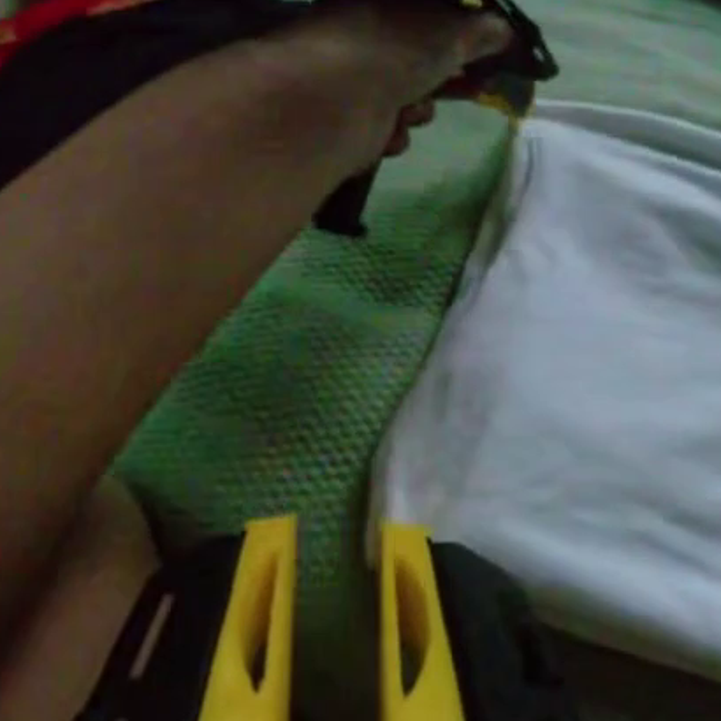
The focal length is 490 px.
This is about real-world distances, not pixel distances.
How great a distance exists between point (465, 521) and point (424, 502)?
0.070ft

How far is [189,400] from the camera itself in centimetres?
30.7

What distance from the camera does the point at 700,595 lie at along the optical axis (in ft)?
0.562

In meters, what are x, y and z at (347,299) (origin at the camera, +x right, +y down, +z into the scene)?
(-0.008, -0.040, 0.332)

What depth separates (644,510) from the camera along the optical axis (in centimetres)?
20.2

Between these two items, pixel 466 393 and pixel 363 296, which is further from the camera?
pixel 363 296

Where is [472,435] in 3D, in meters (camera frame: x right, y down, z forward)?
(0.055, 0.035, 0.241)

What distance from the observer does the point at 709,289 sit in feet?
0.928

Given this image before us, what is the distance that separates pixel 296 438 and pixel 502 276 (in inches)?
6.20

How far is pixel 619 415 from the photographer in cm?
23.5

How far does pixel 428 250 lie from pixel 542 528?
21.1cm

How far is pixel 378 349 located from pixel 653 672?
231 mm

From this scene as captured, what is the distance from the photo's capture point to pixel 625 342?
0.262 metres

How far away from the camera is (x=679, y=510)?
19.9 centimetres

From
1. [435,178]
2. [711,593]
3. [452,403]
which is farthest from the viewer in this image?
[435,178]

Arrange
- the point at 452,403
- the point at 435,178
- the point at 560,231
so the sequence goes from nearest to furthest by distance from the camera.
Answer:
the point at 452,403
the point at 560,231
the point at 435,178

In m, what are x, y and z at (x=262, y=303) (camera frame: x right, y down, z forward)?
(-0.065, -0.040, 0.340)

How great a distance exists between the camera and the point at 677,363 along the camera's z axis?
0.249 meters

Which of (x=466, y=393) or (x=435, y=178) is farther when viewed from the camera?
(x=435, y=178)

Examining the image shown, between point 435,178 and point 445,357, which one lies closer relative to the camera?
point 445,357

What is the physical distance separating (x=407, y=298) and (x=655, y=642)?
0.245 meters

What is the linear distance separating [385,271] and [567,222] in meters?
0.126

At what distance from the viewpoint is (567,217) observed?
326 mm
